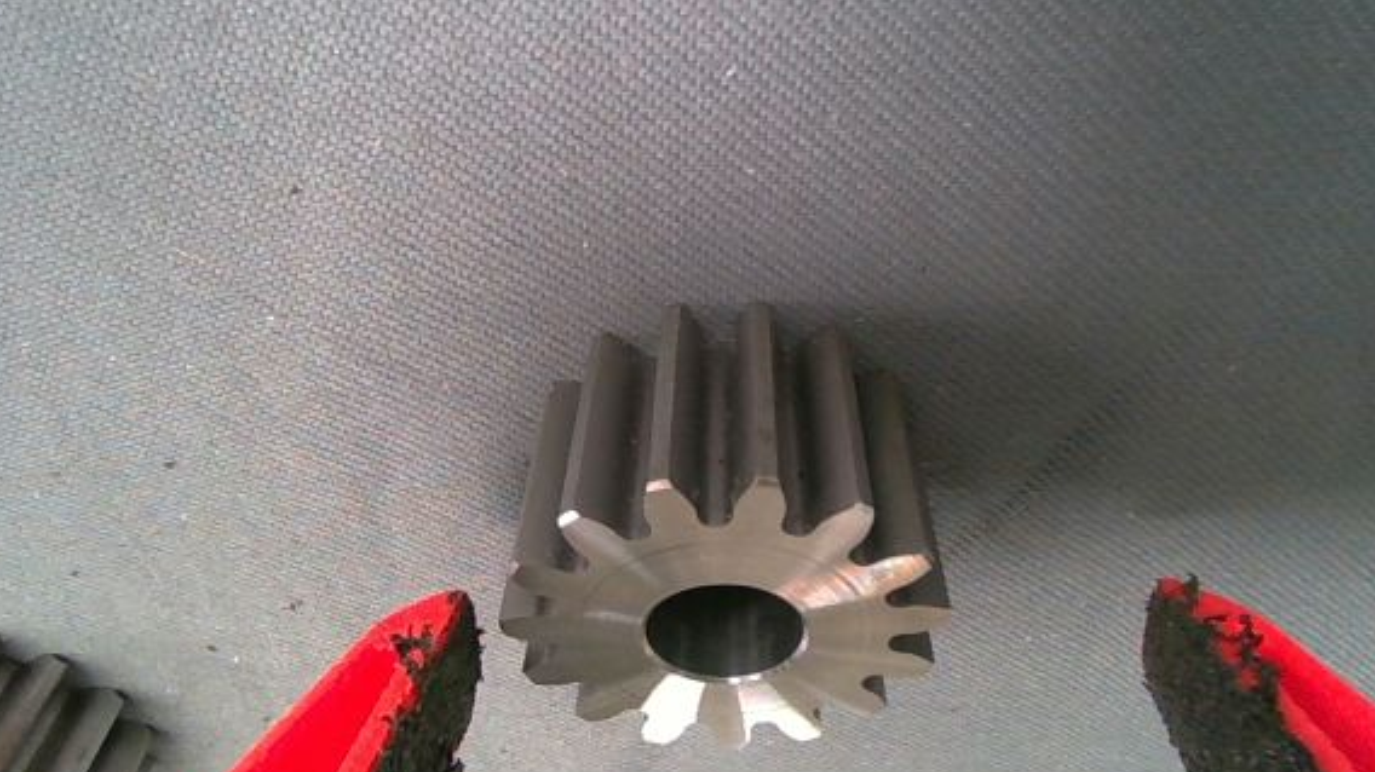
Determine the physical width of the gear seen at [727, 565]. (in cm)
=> 3.6 cm.
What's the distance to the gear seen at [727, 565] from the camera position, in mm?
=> 80 mm.
